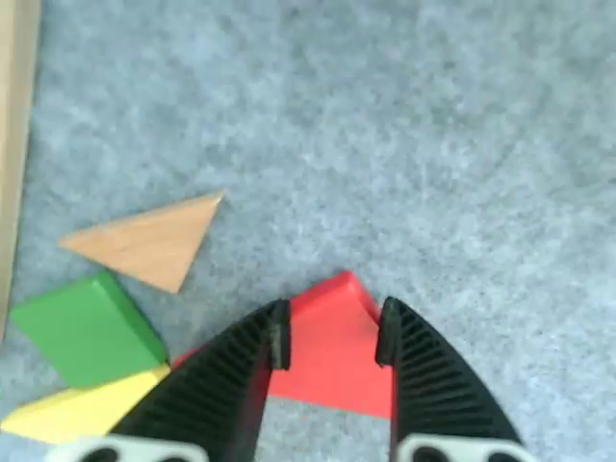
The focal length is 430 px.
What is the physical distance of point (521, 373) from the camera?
0.142 metres

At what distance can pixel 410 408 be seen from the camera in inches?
3.37

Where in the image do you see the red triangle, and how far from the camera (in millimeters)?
(322, 378), 133 millimeters

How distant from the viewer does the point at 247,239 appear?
0.410ft

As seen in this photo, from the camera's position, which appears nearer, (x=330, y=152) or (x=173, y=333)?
(x=330, y=152)

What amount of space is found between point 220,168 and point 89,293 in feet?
0.178

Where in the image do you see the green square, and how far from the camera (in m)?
(88, 328), 0.132 m

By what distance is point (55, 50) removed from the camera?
0.105m

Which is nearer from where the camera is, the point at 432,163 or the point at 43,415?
the point at 432,163

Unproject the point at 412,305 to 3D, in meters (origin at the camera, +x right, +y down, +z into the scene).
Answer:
(0.028, 0.023, 0.132)

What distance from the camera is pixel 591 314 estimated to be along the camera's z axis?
0.130 m

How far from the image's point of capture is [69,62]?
0.106 m

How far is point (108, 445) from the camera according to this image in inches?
2.81

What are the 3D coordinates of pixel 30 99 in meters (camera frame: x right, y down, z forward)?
(-0.071, -0.033, 0.107)

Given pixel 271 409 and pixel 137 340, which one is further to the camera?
pixel 271 409

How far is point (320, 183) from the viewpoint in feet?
0.380

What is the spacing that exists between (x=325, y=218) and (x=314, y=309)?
25 mm

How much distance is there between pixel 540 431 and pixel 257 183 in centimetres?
13.1
